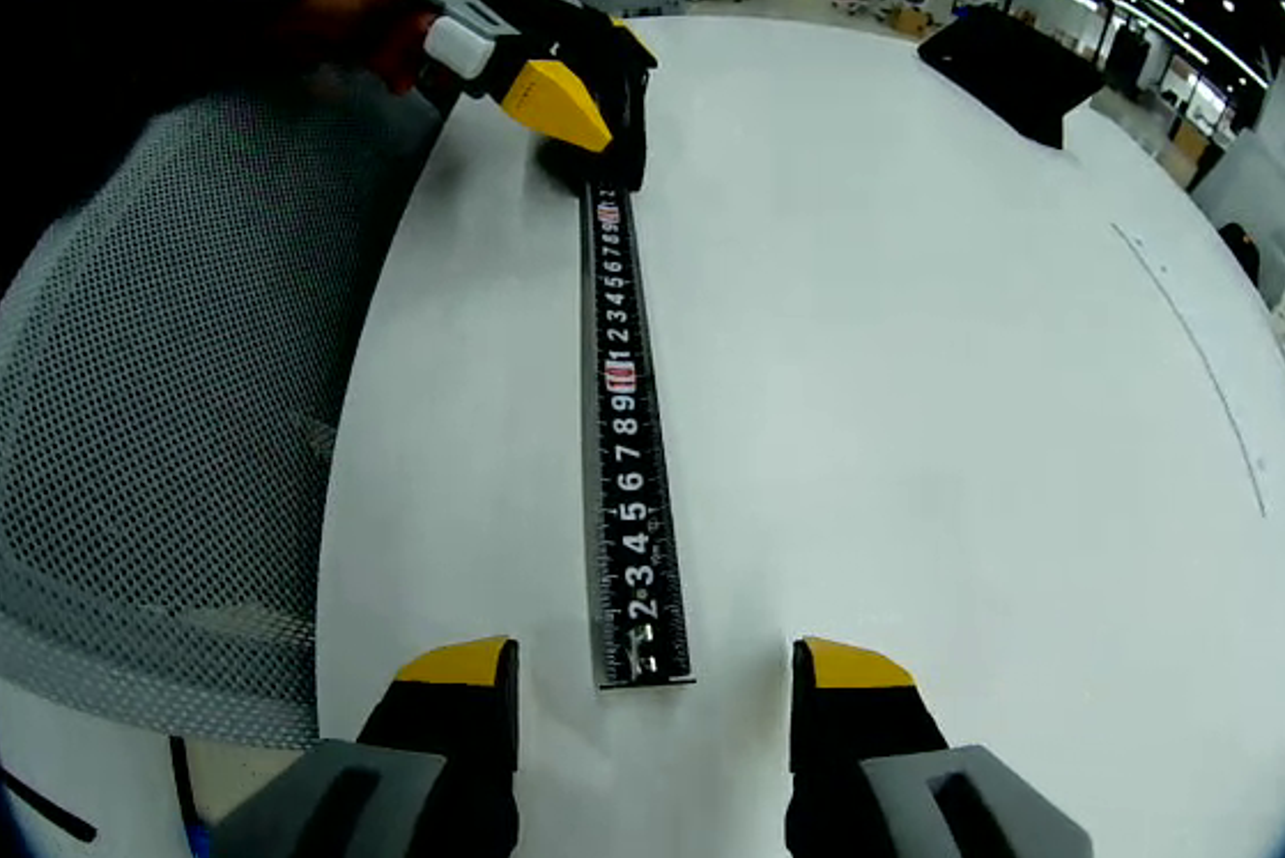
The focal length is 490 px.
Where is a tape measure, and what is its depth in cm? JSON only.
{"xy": [637, 613], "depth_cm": 12.7}
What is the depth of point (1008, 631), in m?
0.13
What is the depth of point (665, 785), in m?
0.11
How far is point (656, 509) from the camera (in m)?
0.15
